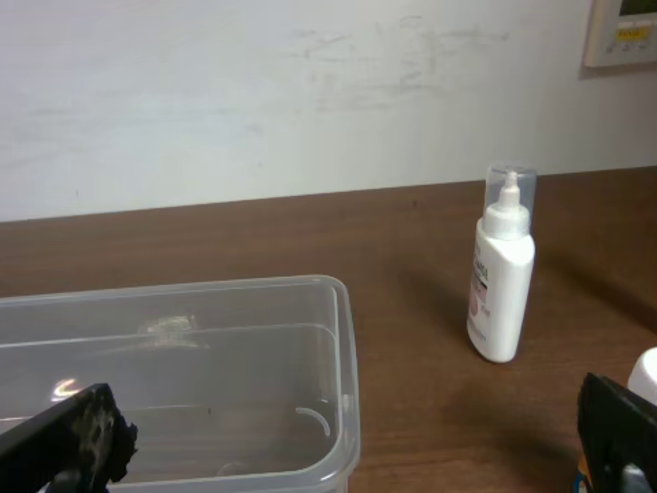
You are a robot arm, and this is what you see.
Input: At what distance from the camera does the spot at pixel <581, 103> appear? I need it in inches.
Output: 22.6 in or so.
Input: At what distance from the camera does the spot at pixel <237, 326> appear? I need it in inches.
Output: 11.0 in or so.
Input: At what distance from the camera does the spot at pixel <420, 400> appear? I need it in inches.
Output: 11.9 in or so.
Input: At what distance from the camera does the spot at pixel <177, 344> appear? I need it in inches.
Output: 11.3 in or so.
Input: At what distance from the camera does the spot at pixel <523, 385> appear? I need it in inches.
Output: 12.1 in or so.
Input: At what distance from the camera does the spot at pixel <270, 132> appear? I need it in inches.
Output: 23.0 in or so.
